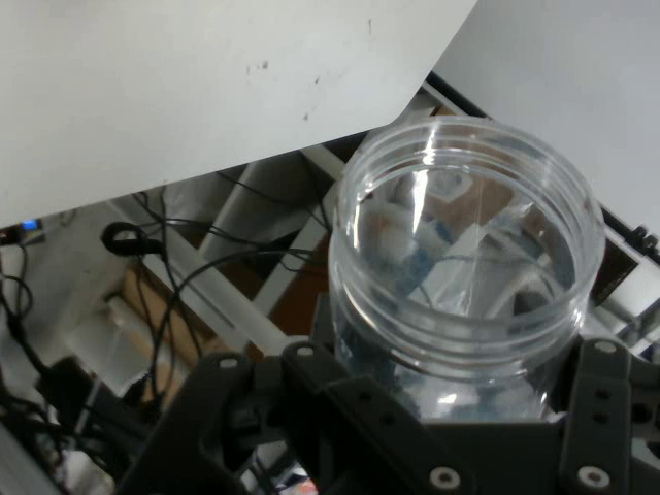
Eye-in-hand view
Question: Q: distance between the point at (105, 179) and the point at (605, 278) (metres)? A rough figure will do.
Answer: Just about 1.50 metres.

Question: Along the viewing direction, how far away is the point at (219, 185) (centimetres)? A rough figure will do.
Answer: Around 164 centimetres.

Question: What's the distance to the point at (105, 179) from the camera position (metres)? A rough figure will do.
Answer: I'd estimate 0.42 metres.

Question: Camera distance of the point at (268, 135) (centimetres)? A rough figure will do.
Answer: 56 centimetres.

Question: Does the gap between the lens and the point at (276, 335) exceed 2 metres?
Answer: no

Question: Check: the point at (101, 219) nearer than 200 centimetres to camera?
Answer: yes

